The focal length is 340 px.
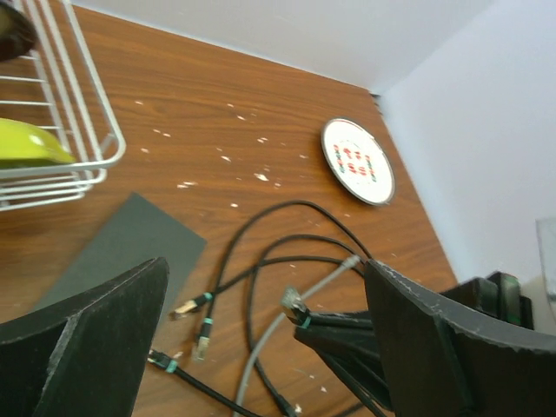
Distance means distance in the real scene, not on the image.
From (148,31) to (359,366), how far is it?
1.777 ft

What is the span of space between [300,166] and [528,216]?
503mm

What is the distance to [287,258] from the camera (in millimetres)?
485

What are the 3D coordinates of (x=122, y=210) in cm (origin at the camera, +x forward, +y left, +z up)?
(35.0, 16.8, 0.1)

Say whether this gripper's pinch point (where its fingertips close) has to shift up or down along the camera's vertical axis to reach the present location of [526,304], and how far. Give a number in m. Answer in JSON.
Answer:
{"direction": "down", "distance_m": 0.023}

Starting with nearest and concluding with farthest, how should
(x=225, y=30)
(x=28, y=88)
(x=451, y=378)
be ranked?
(x=451, y=378), (x=28, y=88), (x=225, y=30)

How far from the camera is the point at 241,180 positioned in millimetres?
498

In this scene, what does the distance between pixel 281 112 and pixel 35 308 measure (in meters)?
0.480

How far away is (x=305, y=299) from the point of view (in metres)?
0.476

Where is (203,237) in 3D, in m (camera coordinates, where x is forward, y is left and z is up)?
(0.422, 0.100, -0.033)

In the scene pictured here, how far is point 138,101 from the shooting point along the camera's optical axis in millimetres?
450

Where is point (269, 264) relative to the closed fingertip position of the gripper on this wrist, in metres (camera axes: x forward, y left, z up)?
(0.316, 0.011, -0.049)

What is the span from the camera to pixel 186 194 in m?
0.433

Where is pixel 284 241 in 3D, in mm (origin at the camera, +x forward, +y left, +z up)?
(495, -1, -44)

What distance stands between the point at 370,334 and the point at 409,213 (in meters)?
0.594

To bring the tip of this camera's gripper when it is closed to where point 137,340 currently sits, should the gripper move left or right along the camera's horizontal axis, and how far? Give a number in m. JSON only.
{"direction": "left", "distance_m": 0.043}

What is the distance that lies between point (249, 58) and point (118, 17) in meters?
0.230

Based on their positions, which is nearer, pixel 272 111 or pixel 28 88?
pixel 28 88

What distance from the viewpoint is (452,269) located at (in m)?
0.756

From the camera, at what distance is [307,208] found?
0.557 m

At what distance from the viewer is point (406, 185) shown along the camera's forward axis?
2.596 feet

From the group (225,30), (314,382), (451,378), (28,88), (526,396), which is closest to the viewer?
(526,396)

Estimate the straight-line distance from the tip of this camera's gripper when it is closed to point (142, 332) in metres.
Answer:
0.054

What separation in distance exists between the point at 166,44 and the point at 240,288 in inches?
15.42

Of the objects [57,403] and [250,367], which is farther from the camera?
[250,367]

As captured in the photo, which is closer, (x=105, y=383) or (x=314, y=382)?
(x=105, y=383)

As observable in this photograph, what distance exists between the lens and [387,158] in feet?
2.468
